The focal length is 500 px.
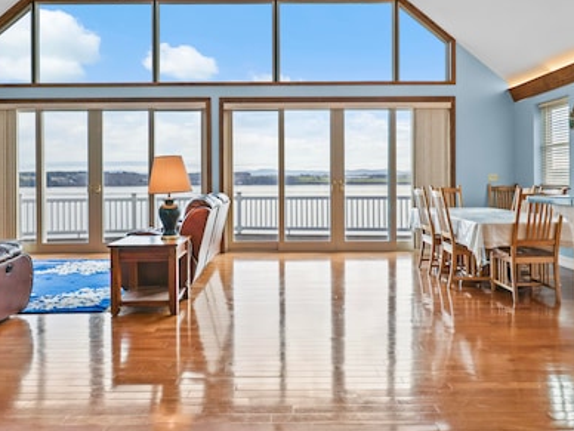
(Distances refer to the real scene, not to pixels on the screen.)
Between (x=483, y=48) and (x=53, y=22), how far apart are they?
6.17 meters

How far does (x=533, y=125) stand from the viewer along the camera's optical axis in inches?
267

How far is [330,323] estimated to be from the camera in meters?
3.81

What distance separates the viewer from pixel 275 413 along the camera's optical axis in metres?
2.42

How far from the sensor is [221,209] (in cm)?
569

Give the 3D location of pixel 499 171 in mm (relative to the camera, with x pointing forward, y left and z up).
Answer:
(7352, -3130, 664)

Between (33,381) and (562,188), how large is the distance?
19.4 ft

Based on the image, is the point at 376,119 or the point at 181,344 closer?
the point at 181,344

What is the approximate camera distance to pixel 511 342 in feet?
11.0

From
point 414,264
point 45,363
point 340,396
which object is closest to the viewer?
point 340,396

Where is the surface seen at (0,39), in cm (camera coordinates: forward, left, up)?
(730, 425, 262)

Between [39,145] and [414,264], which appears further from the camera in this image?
[39,145]

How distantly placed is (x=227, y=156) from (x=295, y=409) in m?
5.30

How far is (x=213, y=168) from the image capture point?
7.30 meters

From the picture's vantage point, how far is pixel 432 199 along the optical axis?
5.54m

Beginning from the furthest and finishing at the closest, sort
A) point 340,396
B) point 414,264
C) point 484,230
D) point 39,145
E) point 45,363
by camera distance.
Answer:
1. point 39,145
2. point 414,264
3. point 484,230
4. point 45,363
5. point 340,396

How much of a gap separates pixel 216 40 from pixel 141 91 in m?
1.33

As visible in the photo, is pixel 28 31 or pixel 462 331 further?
pixel 28 31

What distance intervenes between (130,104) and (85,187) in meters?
1.42

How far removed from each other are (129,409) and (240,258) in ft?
14.5

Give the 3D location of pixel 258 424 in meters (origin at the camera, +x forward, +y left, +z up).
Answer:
(2.32, 0.13, -0.93)

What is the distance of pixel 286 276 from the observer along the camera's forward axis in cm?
563

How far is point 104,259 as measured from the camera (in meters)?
6.83
